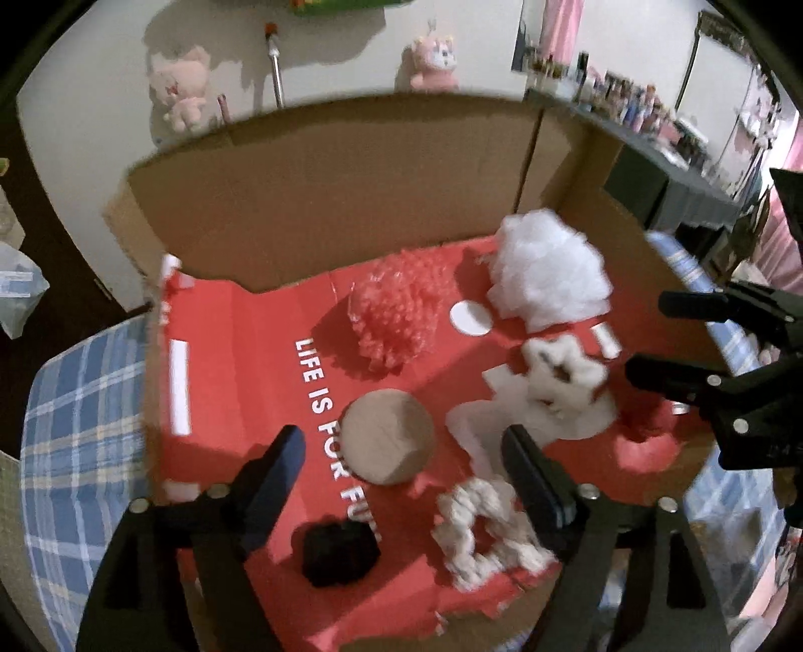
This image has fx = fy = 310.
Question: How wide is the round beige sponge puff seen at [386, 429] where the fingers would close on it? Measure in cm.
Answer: About 5.4 centimetres.

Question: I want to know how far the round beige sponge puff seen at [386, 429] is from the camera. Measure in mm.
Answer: 171 millimetres or so.

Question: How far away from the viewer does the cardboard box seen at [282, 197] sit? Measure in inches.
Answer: About 6.6 inches from the camera.

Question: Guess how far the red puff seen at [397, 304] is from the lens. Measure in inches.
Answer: The camera is 6.4 inches from the red puff seen at [397, 304].

